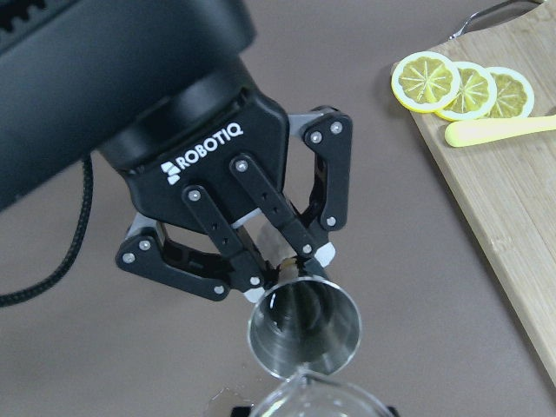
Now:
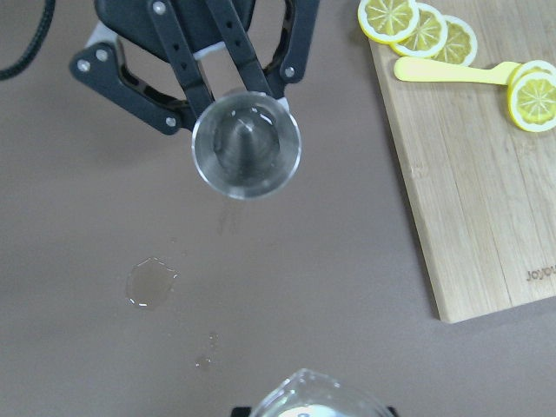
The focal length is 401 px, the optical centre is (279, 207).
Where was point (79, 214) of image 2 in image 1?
[145, 352]
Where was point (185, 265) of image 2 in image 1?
[261, 392]
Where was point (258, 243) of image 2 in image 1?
hidden
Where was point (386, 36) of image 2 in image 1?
[428, 105]
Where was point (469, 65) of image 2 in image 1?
[529, 114]
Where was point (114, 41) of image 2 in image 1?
[154, 225]
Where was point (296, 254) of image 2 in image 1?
[380, 361]
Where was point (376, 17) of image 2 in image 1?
[413, 87]
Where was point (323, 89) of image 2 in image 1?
[371, 171]
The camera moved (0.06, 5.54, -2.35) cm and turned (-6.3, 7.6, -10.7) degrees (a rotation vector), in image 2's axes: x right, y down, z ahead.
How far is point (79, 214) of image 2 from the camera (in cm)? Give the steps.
Same point in image 1: (145, 352)
Lens distortion: small
Without the rotation = (145, 352) rotated by (6.3, -7.6, 10.7) degrees = (66, 278)
Parallax in y = 278 - 214 = 64 px
Pixels from centre = 278 - 207 = 71 px
Depth = (focal length * move down - pixels from centre * move ahead) / parallax = (401 * 5.54 - 71 * (-2.35)) / 64 = (2221.54 - (-166.85)) / 64 = 2388.39 / 64 = 37.3 cm
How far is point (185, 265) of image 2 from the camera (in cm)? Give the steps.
Same point in image 1: (261, 392)
Lens distortion: small
Without the rotation = (261, 392) rotated by (6.3, -7.6, 10.7) degrees = (180, 333)
Parallax in y = 333 - 265 = 68 px
Pixels from centre = 333 - 207 = 126 px
Depth = (focal length * move down - pixels from centre * move ahead) / parallax = (401 * 5.54 - 126 * (-2.35)) / 68 = (2221.54 - (-296.1)) / 68 = 2517.64 / 68 = 37.0 cm
